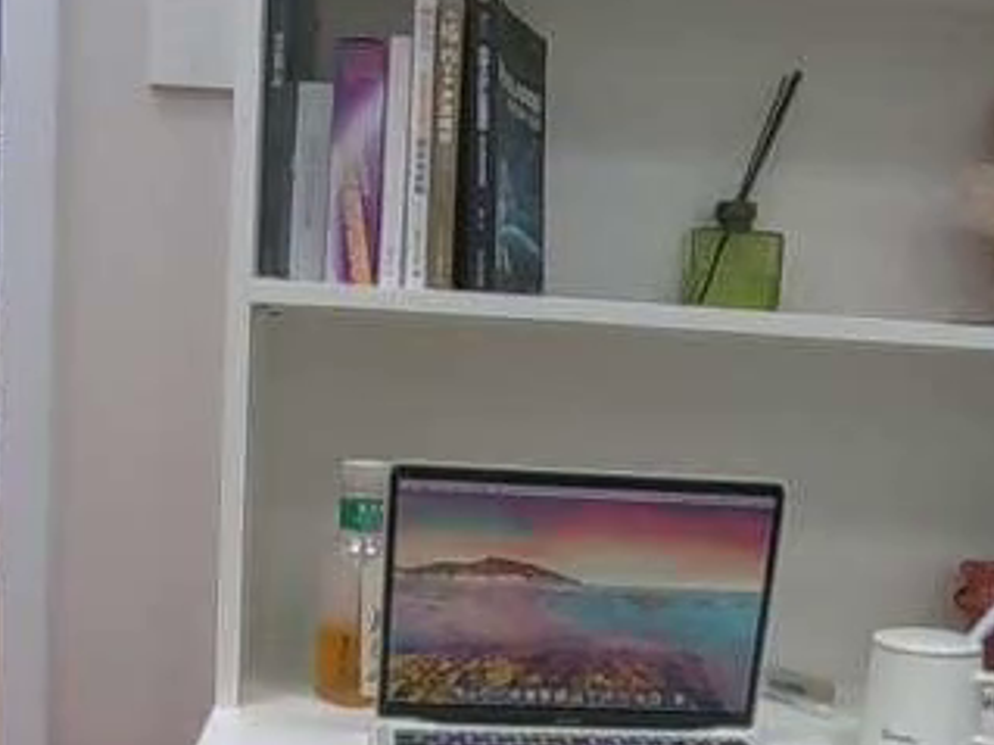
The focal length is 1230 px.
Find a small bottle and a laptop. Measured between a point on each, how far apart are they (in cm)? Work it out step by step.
Small bottle: at (353, 575), depth ≈ 96.6 cm
Laptop: at (578, 615), depth ≈ 90.5 cm
Gap in the image plane ≈ 17.4 cm
Depth gap = 96.6 − 90.5 = 6.1 cm
Distance = √(gap in the image plane² + depth gap²) = √(17.4² + 6.1²) = 18.4 cm
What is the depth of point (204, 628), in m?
1.193
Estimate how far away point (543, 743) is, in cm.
88.6
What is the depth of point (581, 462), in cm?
119.7
